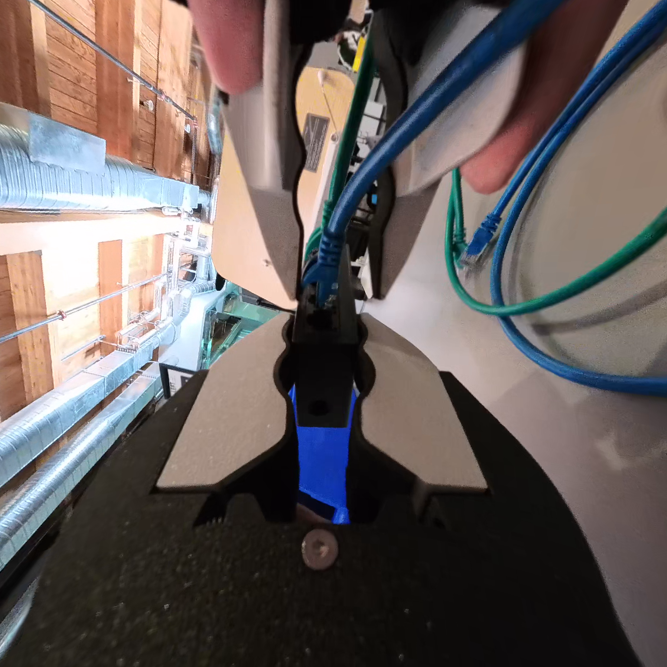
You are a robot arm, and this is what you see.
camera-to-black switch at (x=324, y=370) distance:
0.111 meters
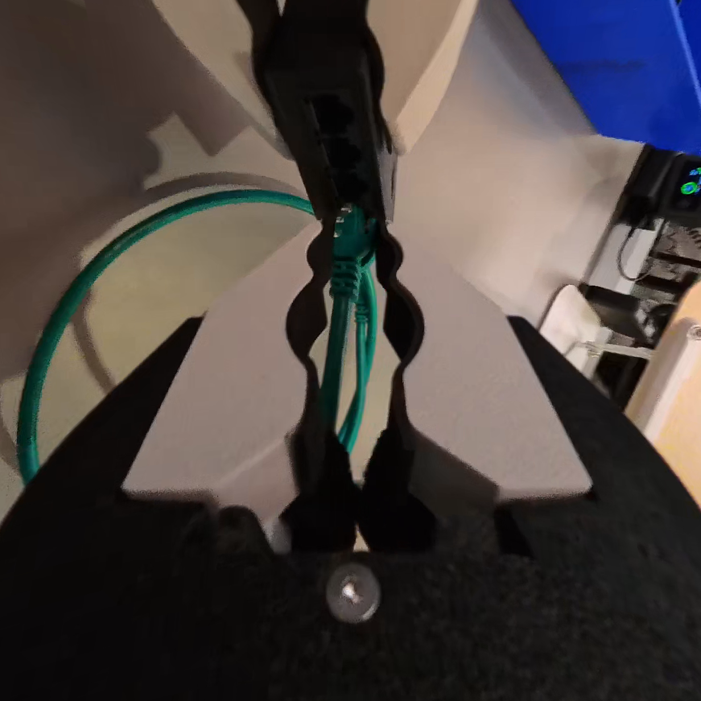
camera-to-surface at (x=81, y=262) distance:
0.186 meters
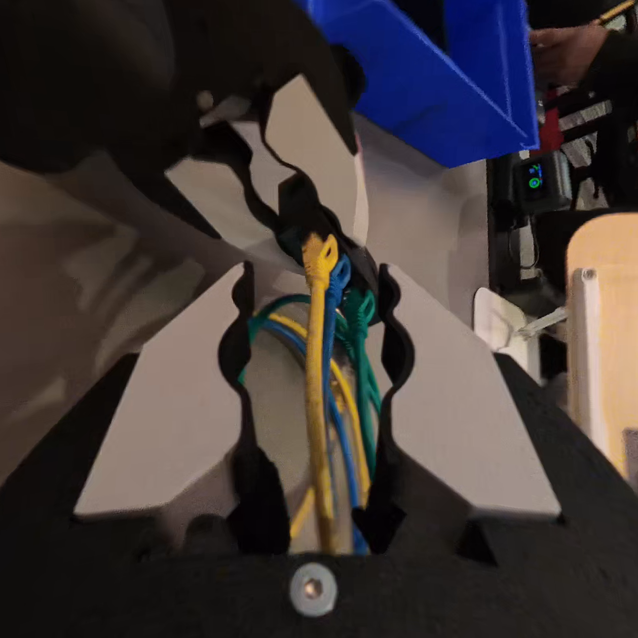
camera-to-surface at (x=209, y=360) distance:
0.091 meters
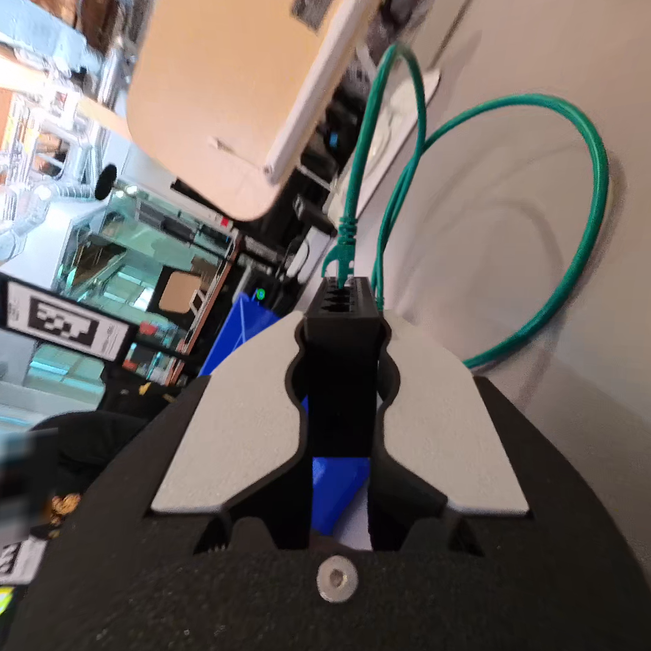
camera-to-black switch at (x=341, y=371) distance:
0.111 meters
